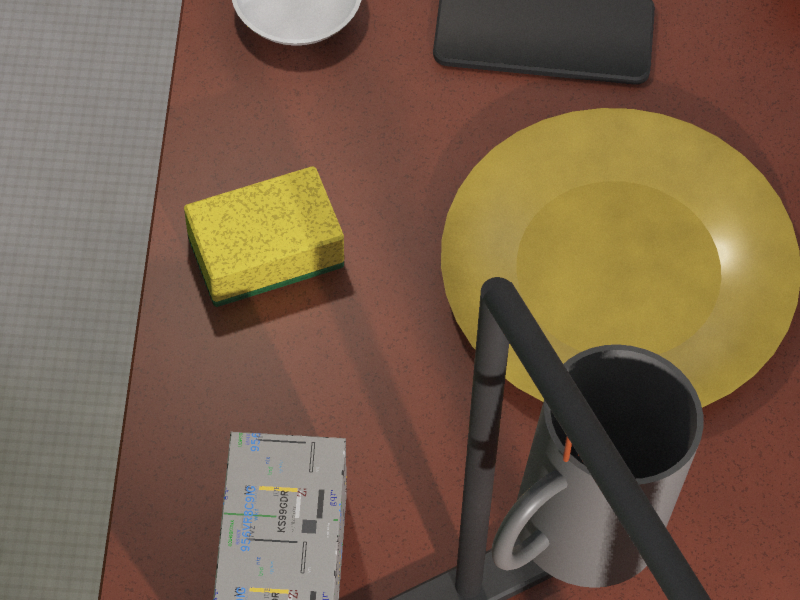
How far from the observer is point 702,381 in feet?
4.815

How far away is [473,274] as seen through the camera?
4.932ft

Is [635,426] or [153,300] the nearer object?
[635,426]

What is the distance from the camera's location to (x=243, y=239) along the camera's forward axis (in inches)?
58.39

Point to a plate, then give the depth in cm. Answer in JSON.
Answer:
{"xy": [628, 244], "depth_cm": 152.5}

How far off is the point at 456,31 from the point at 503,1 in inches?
1.61

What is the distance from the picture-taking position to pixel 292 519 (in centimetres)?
134.8

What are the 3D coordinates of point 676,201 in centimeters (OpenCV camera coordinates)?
(18.0, -6.4, 154.1)

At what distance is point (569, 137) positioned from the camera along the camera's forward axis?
155.3 centimetres

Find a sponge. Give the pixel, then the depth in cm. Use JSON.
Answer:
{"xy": [264, 236], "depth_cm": 148.4}

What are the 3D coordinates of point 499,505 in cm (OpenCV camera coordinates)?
(6.0, 12.5, 144.0)

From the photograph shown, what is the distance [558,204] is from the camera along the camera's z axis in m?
1.539

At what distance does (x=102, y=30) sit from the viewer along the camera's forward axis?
2.693 m

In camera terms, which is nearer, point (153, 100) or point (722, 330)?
point (722, 330)

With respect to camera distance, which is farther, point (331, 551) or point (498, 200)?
point (498, 200)

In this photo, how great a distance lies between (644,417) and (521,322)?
0.132m

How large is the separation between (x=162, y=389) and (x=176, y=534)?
9.8 cm

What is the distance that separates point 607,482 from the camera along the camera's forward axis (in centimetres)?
103.7

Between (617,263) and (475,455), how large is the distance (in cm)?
32.5
